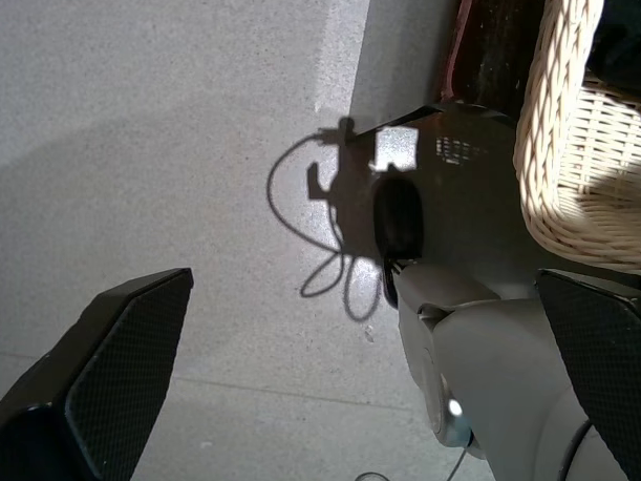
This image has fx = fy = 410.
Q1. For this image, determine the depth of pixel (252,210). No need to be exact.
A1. 56 cm or so.

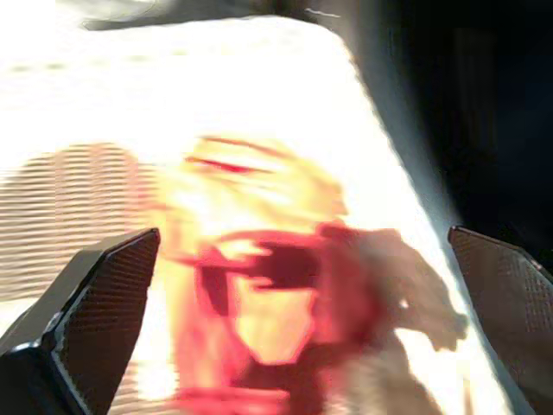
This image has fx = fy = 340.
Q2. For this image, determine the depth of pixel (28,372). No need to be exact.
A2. 5 cm or so.

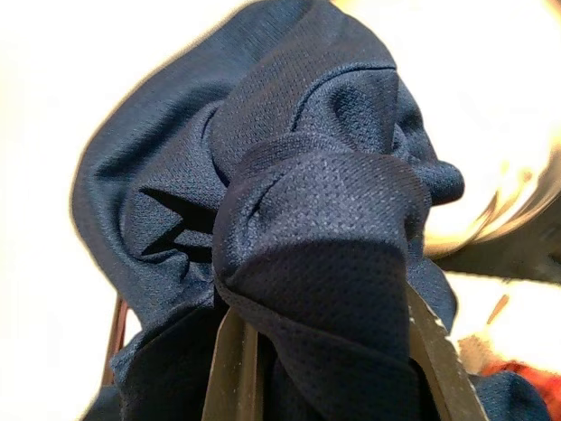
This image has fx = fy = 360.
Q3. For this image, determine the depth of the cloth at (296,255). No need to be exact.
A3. 7 cm or so.

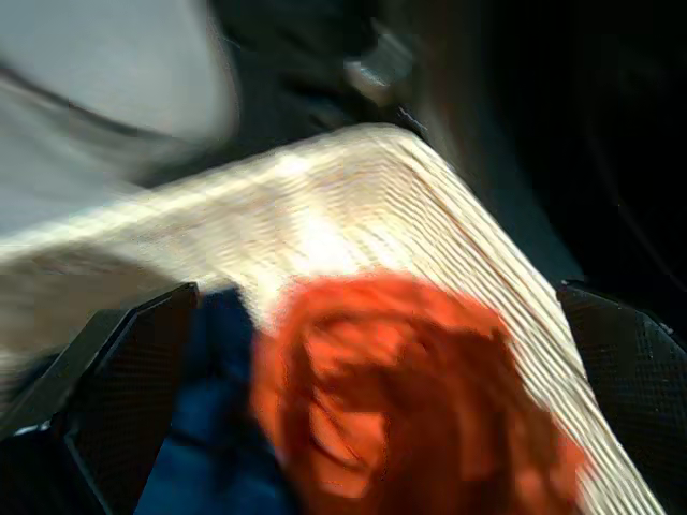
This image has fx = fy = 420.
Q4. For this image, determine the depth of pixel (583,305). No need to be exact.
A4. 9 cm or so.

